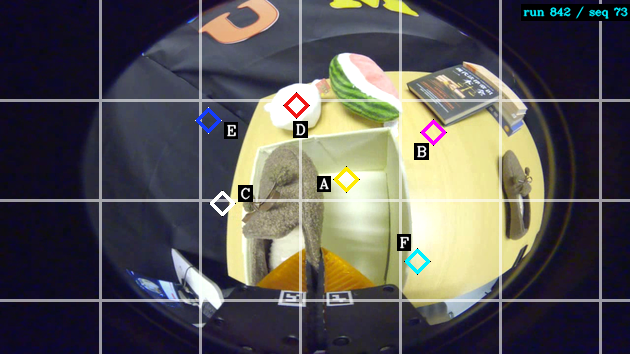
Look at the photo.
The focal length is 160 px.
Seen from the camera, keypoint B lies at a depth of 29.5 centimeters.
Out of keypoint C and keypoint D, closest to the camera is keypoint D.
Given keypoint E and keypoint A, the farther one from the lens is keypoint E.
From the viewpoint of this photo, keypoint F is 22.5 centimeters away.
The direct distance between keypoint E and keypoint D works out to 60.0 centimeters.
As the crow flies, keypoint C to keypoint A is 77.5 centimeters.
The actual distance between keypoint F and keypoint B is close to 33.5 centimeters.
